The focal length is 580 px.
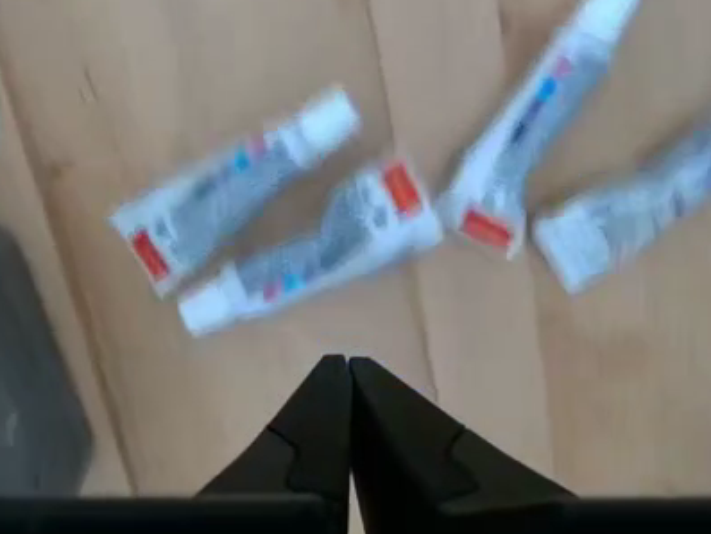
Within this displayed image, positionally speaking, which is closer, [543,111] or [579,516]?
[579,516]

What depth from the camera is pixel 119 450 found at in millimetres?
237

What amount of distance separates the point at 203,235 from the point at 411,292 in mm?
87

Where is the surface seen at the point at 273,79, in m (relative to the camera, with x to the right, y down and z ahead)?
(-0.031, -0.070, 0.217)

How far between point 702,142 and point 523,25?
0.076m

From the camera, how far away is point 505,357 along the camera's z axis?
25.2 centimetres

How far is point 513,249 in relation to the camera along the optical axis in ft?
0.756

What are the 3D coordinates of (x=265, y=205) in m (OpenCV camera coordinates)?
(-0.036, -0.024, 0.226)

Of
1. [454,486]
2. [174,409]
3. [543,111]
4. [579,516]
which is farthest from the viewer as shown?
[174,409]

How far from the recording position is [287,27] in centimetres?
21.4

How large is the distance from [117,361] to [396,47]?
166 mm

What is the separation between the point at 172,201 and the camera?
0.695ft

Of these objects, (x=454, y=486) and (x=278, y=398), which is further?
(x=278, y=398)

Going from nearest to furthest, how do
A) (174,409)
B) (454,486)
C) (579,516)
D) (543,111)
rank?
(579,516)
(454,486)
(543,111)
(174,409)

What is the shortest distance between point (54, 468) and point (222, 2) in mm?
199

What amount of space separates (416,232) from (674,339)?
0.124 m

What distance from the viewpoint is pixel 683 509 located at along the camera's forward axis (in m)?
0.037

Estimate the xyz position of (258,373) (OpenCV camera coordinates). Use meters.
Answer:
(-0.041, 0.045, 0.239)

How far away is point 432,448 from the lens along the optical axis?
0.227 feet

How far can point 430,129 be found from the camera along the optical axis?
0.750 feet

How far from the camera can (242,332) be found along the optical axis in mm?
235

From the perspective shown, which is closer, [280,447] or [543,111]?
[280,447]

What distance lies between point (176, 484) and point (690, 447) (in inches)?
8.93
